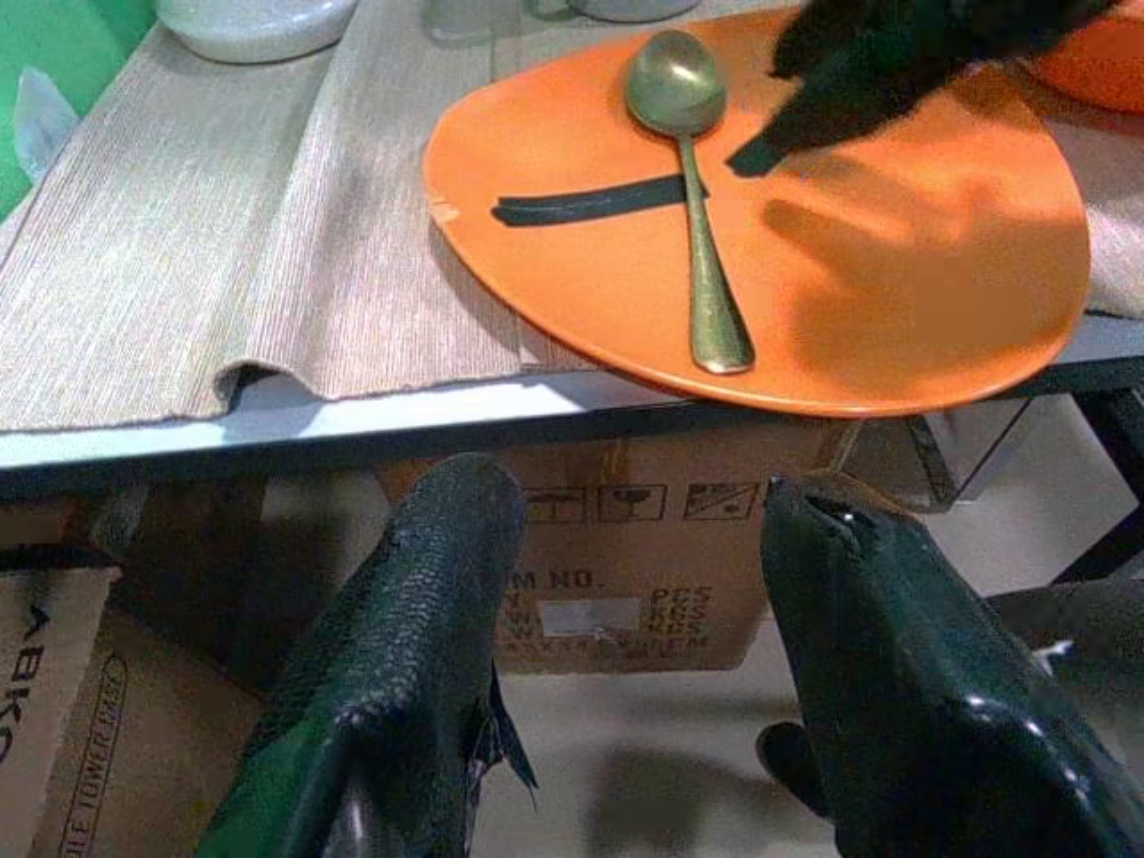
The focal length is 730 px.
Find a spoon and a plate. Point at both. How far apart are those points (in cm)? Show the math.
Spoon: at (699, 231), depth ~ 25.0 cm
Plate: at (892, 251), depth ~ 24.6 cm
Gap in the image plane ~ 6.6 cm
Depth gap = 25.0 - 24.6 = 0.4 cm
Distance = sqrt(gap in the image plane**2 + depth gap**2) = sqrt(6.6**2 + 0.4**2) = 6.6 cm
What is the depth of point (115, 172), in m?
0.295
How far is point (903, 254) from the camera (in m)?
0.244
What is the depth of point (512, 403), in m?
0.223
